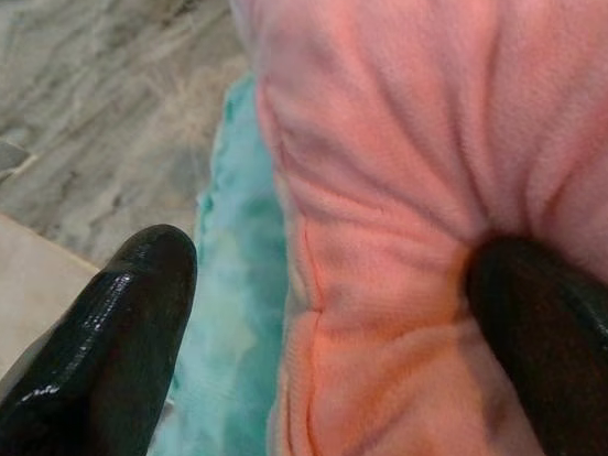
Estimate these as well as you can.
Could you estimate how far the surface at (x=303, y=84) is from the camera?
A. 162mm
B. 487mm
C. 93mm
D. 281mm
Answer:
C.
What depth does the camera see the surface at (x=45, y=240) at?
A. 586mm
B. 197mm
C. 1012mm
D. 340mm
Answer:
A.
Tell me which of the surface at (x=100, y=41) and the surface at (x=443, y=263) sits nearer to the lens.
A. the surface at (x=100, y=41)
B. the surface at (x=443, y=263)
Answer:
B.
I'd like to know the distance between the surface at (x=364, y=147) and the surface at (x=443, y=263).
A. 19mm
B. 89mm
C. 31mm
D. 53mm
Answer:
C.
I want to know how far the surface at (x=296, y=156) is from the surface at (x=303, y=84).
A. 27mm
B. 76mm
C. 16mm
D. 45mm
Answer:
C.
